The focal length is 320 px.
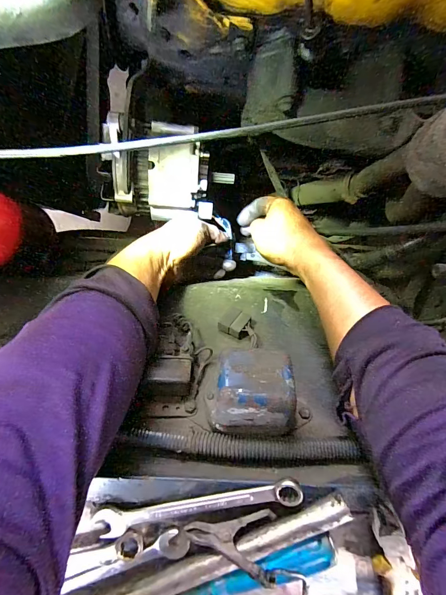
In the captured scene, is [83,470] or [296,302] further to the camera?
[296,302]

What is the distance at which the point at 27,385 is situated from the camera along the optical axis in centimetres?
18.8

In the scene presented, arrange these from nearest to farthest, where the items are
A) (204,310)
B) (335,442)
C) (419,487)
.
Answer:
(419,487) < (335,442) < (204,310)

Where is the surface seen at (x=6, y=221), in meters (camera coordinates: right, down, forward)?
(-0.230, -0.080, 0.338)

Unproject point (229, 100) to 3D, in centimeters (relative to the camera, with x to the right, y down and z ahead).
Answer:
(1.0, -28.5, 46.1)

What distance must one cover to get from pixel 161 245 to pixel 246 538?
0.953 ft

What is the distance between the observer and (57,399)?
0.192 meters

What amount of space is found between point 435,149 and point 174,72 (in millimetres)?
342

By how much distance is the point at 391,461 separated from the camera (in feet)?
0.778

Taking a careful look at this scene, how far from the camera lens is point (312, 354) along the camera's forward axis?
36.5 cm

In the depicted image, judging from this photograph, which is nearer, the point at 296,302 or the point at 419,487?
the point at 419,487

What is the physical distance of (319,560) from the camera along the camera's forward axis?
9.73 inches

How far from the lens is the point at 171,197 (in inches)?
16.67

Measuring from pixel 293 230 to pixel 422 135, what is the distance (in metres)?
0.149

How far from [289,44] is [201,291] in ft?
0.955

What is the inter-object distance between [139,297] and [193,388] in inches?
4.30

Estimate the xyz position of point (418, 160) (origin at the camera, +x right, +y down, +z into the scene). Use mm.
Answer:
(189, -133, 309)

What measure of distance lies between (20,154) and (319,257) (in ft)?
0.933

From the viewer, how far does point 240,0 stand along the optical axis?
0.307 m

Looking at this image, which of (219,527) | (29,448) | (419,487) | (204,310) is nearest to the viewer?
(29,448)

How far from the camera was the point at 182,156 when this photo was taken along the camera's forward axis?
406 mm

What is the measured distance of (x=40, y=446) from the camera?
0.174 meters

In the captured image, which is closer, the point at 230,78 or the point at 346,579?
the point at 346,579
